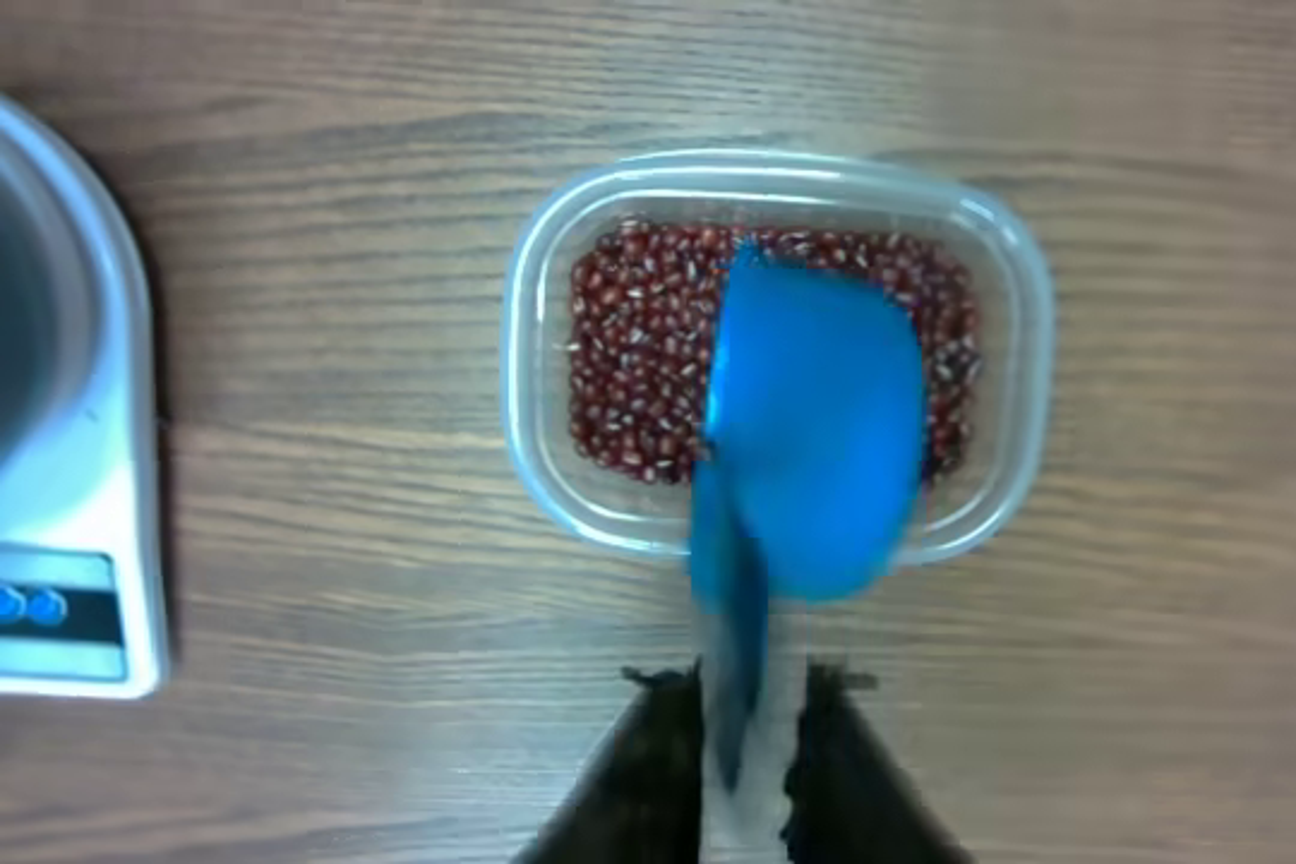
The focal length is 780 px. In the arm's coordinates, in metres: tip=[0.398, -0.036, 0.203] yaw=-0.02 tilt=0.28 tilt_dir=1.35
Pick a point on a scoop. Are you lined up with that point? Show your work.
Scoop: pixel (850, 406)
Where the gripper would land: (734, 434)
Offset right in the image ≈ 0.033 m
Offset up in the image ≈ 0.020 m
Image right, in the arm's axes = (cos(yaw), sin(yaw)) = (cos(-0.02), sin(-0.02)) = (1.000, -0.020)
Image up, in the arm's axes = (-sin(yaw), cos(yaw)) = (0.020, 1.000)
Move = offset right × image right + offset up × image up = 0.033 × (1.000, -0.020) + 0.020 × (0.020, 1.000) = (0.033, 0.019) m
Target = tip + move = (0.398, -0.036) + (0.033, 0.019) = (0.431, -0.017) m
Length of the move = √(0.033² + 0.019²) = 0.038 m
Lined up (within 0.02 m)? 0.038 ≥ 0.02, so no
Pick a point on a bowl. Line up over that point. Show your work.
Bowl: pixel (733, 188)
Where the gripper would land: (734, 434)
Offset right in the image ≈ -0.001 m
Offset up in the image ≈ 0.081 m
Image right, in the arm's axes = (cos(yaw), sin(yaw)) = (cos(-0.02), sin(-0.02)) = (1.000, -0.020)
Image up, in the arm's axes = (-sin(yaw), cos(yaw)) = (0.020, 1.000)
Move = offset right × image right + offset up × image up = -0.001 × (1.000, -0.020) + 0.081 × (0.020, 1.000) = (0.001, 0.081) m
Target = tip + move = (0.398, -0.036) + (0.001, 0.081) = (0.399, 0.045) m
Length of the move = √(0.001² + 0.081²) = 0.081 m
Lined up already (within 0.02 m)? 0.081 ≥ 0.02, so no
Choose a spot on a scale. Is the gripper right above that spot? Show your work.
Scale: pixel (82, 589)
Where the gripper would land: (734, 434)
Offset right in the image ≈ -0.240 m
Offset up in the image ≈ -0.054 m
Image right, in the arm's axes = (cos(yaw), sin(yaw)) = (cos(-0.02), sin(-0.02)) = (1.000, -0.020)
Image up, in the arm's axes = (-sin(yaw), cos(yaw)) = (0.020, 1.000)
Move = offset right × image right + offset up × image up = -0.240 × (1.000, -0.020) + (-0.054) × (0.020, 1.000) = (-0.241, -0.049) m
Target = tip + move = (0.398, -0.036) + (-0.241, -0.049) = (0.157, -0.085) m
Length of the move = √((-0.241)² + (-0.049)²) = 0.246 m
Lined up (within 0.02 m)? 0.246 ≥ 0.02, so no
